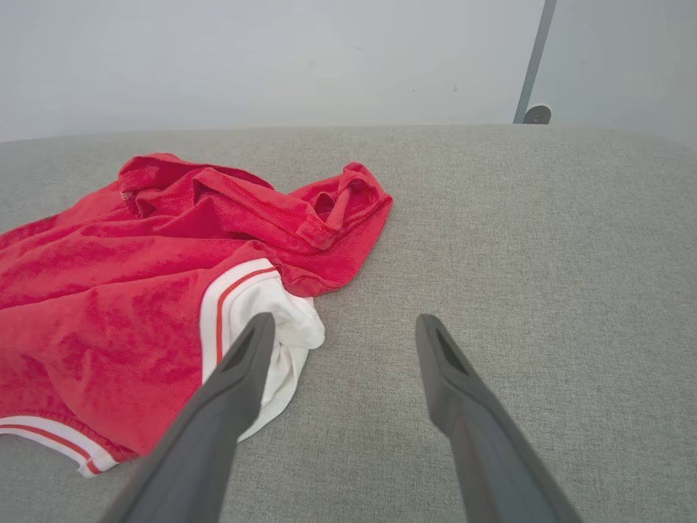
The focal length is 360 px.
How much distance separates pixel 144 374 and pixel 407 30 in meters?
0.54

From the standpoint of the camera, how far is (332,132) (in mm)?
421

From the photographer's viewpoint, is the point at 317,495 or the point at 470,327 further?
the point at 470,327

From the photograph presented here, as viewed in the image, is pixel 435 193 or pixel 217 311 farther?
pixel 435 193

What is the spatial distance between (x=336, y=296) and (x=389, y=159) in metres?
0.17

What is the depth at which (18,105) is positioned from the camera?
660 mm

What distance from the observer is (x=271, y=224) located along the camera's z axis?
0.27 meters

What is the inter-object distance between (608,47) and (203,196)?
2.052 ft

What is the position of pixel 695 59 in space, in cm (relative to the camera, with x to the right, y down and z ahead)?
(52.4, -30.5, 52.4)

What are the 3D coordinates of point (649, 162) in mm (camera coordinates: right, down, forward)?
(303, -100, 360)

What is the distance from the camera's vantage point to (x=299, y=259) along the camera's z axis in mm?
264

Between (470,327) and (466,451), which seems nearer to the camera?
(466,451)

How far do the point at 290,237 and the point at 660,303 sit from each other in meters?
0.27

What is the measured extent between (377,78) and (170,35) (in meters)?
0.33

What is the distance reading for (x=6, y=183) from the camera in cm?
41.4

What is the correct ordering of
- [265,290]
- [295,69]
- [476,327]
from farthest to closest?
[295,69] → [476,327] → [265,290]

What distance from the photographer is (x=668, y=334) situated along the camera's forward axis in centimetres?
23.8

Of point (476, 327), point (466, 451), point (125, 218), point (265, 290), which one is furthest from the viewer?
point (125, 218)

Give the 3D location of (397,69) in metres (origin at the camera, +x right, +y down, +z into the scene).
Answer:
(0.075, -0.295, 0.550)

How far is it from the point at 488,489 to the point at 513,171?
341 mm

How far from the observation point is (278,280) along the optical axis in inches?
8.15

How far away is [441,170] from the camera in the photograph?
35.3 cm

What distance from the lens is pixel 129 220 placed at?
295 millimetres
